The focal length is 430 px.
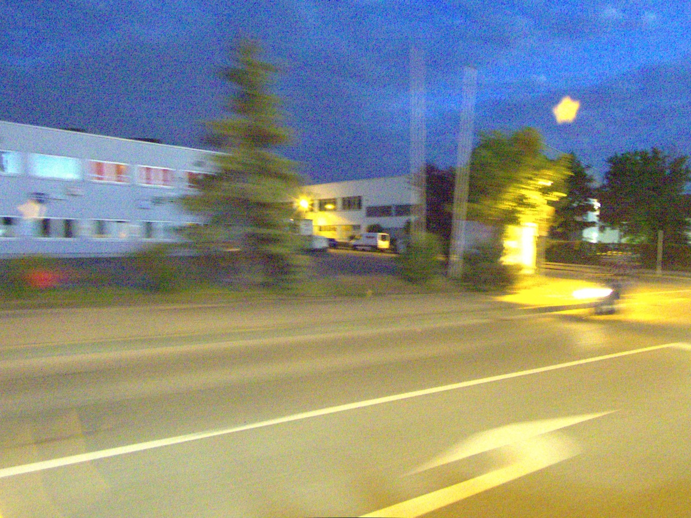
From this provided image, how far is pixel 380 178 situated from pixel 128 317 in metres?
54.6

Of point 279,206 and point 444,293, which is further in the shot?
point 444,293

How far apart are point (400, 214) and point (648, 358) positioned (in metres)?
52.3

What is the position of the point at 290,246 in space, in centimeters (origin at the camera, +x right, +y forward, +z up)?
(-134, 1037, 29)

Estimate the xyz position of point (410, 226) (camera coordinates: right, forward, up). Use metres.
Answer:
(8.38, 54.25, 3.98)

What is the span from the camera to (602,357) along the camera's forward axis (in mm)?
6356

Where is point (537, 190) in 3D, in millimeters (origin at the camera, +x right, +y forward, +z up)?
(6755, 14774, 2312)

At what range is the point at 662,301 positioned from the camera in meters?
14.7

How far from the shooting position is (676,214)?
42184mm

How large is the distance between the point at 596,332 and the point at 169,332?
8.14 metres

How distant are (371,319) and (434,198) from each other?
2042cm

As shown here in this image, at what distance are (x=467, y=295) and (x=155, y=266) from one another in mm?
8779

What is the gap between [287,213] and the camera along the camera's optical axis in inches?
404

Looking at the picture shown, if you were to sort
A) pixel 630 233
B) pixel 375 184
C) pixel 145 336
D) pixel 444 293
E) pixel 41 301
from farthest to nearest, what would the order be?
pixel 375 184, pixel 630 233, pixel 444 293, pixel 41 301, pixel 145 336

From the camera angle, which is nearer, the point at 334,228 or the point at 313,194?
the point at 313,194

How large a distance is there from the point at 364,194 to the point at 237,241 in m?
53.5

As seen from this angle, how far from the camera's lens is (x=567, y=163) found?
1501cm

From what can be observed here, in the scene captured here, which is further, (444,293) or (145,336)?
(444,293)

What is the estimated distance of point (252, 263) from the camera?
10.4 meters

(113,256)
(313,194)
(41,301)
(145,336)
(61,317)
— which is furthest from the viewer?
(113,256)

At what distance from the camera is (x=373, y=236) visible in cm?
5345

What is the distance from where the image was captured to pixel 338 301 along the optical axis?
10.7 metres

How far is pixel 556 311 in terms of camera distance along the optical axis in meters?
11.6
